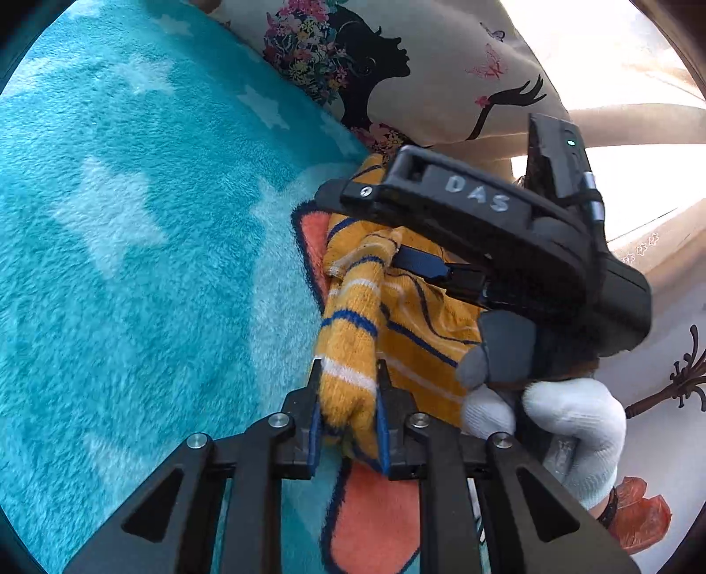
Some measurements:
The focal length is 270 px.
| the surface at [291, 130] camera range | 19.9cm |
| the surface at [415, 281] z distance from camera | 19.0cm |
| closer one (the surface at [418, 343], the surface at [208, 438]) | the surface at [208, 438] |
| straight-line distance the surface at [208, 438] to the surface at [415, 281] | 16.2cm |
